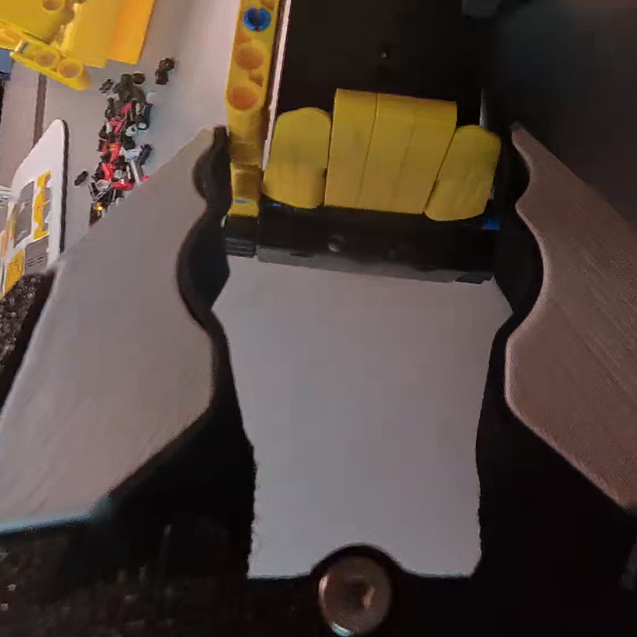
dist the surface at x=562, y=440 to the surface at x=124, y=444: 4.7 cm.
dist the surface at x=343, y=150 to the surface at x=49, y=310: 6.1 cm.
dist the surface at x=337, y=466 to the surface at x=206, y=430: 17.4 cm.
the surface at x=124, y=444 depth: 7.4 cm.
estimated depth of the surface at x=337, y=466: 24.3 cm.
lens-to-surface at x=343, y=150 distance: 12.2 cm.
